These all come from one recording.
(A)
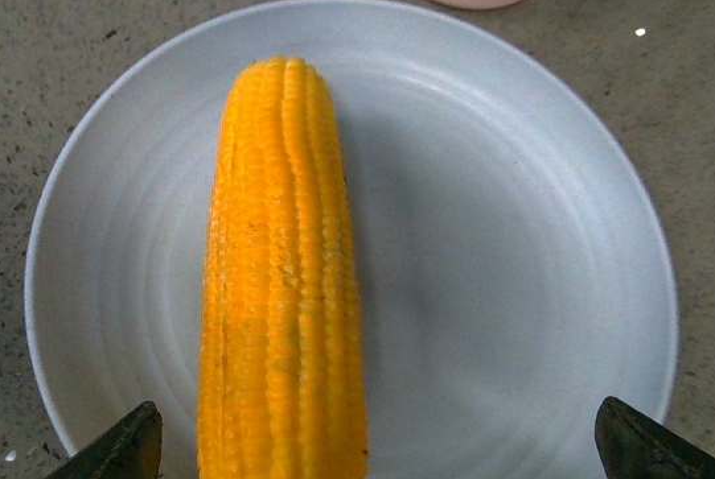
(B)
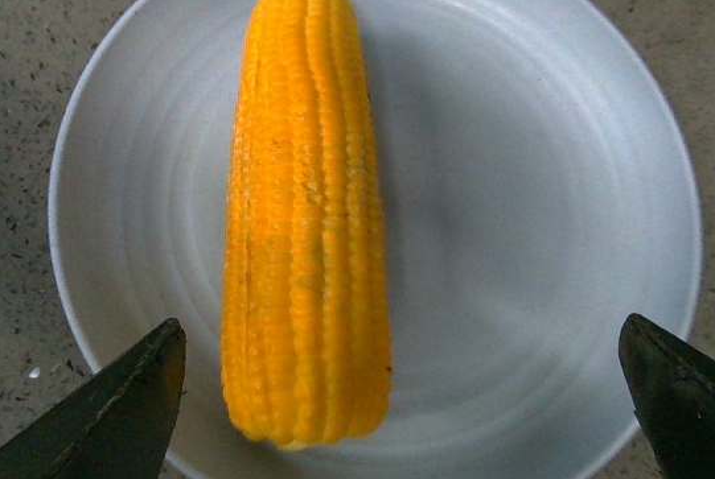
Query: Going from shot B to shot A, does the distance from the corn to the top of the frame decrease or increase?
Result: Increase
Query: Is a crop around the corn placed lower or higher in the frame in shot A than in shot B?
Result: Lower
